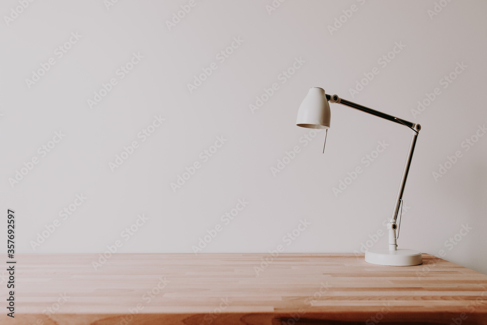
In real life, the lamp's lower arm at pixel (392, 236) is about 8.8 cm long.
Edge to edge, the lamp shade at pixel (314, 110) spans 11.1 cm.
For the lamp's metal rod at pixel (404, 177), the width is 1.5 cm.
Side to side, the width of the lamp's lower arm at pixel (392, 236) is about 1.9 cm.
